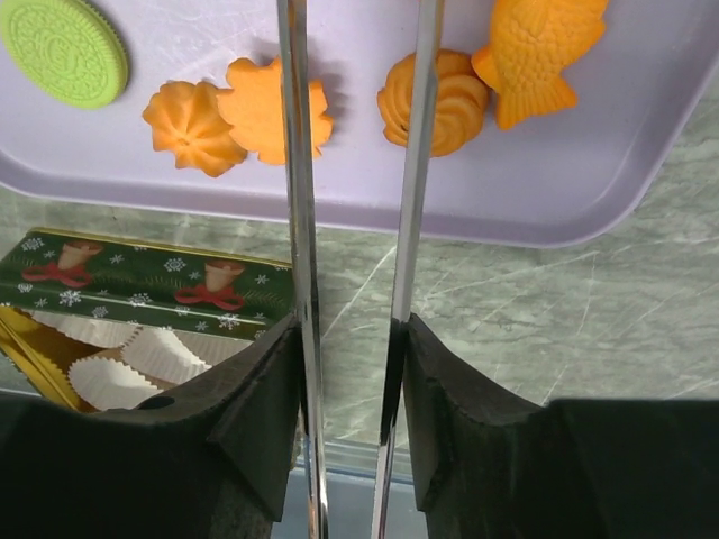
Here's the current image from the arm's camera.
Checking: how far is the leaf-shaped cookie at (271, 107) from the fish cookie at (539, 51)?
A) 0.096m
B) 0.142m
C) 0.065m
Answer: A
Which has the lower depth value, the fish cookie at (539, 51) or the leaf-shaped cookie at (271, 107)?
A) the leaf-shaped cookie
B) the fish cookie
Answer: B
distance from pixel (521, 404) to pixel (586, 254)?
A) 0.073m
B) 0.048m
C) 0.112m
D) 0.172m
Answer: D
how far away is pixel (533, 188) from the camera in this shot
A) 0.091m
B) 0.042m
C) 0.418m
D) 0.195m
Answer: D
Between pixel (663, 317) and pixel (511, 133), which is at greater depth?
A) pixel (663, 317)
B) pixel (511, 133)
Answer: A
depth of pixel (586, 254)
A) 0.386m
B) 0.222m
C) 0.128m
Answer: B
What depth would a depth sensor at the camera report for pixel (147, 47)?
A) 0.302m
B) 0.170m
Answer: B
